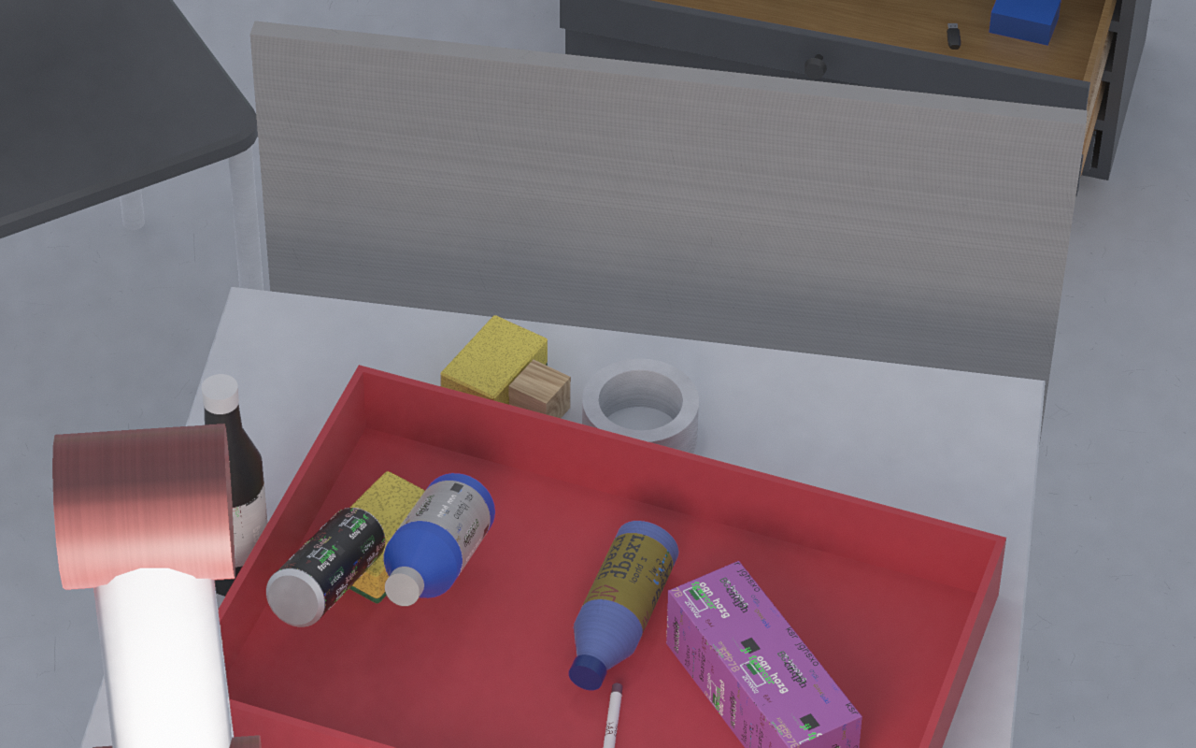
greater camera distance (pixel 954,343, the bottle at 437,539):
Pixel 954,343.
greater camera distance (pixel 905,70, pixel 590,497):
Pixel 905,70.
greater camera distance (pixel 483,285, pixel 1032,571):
Pixel 1032,571.
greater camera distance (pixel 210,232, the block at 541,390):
Pixel 210,232.
